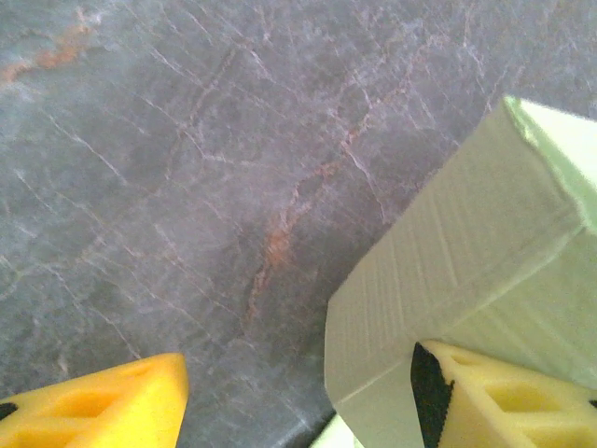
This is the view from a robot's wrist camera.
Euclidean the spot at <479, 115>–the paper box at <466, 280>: 20.2 cm.
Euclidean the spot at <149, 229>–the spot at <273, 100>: 7.8 cm.
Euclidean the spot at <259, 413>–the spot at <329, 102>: 13.9 cm.
